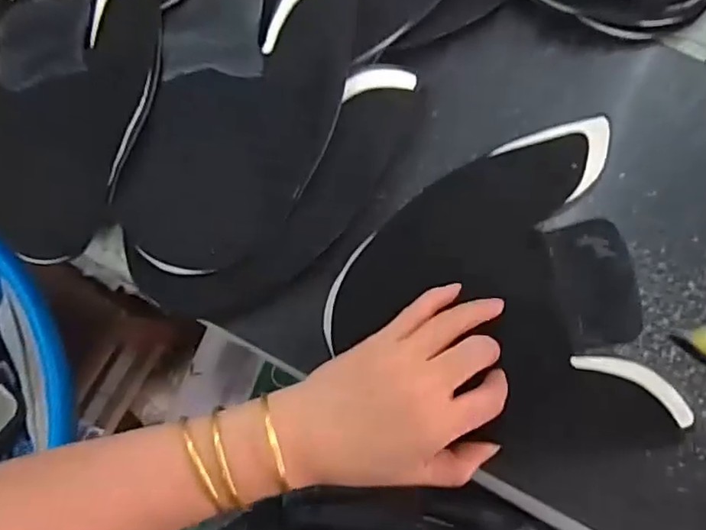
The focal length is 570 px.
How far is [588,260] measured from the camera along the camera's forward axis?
13.74 inches

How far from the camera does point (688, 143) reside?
0.352 metres

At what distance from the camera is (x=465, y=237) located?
1.183ft

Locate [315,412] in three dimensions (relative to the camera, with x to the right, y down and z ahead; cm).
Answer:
(-1.8, 7.5, 29.2)

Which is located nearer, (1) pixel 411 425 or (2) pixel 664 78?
(1) pixel 411 425

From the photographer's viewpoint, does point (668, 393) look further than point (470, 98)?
No

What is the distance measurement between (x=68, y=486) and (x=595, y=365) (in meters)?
0.293

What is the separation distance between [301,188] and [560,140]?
0.170 metres

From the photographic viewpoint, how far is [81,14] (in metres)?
0.422

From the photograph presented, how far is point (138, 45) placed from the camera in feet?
1.305

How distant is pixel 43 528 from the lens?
0.905 ft

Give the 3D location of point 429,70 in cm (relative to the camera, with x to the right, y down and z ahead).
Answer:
(5.2, -12.8, 37.8)

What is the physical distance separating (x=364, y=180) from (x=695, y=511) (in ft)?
0.921

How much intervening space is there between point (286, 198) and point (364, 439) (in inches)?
6.26

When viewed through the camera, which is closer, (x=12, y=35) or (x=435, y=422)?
(x=435, y=422)

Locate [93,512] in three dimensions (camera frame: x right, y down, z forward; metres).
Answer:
(-0.122, 0.118, 0.279)

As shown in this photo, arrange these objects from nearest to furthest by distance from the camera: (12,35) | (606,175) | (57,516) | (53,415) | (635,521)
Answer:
(57,516)
(635,521)
(606,175)
(12,35)
(53,415)

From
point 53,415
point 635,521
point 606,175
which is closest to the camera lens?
point 635,521

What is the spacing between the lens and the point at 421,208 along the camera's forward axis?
1.217 ft

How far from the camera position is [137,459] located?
286mm

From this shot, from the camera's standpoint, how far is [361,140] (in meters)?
0.369

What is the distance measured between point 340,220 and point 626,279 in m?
0.183

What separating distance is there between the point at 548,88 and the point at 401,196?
0.397ft
